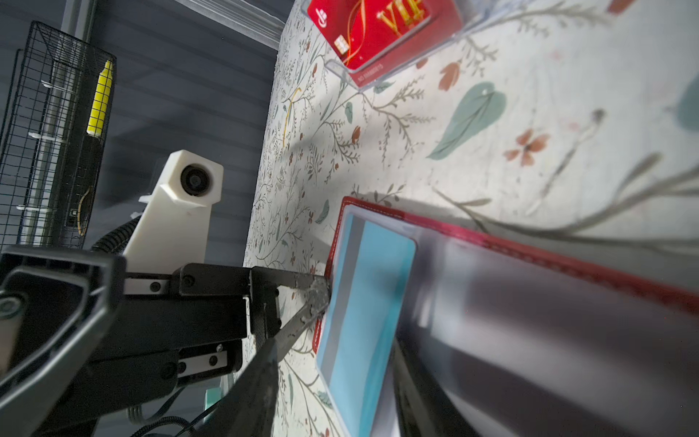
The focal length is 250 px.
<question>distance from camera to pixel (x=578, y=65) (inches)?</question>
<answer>It's about 2.6 in away.</answer>
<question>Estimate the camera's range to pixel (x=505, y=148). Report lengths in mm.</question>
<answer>That's 81 mm.</answer>
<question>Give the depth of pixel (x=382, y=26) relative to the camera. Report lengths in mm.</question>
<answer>Around 124 mm.</answer>
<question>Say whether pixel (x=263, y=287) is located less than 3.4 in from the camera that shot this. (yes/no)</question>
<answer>no</answer>
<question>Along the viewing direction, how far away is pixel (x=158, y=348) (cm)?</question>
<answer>Roughly 13.8 cm from the viewpoint.</answer>
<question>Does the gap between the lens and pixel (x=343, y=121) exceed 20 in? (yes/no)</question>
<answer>no</answer>
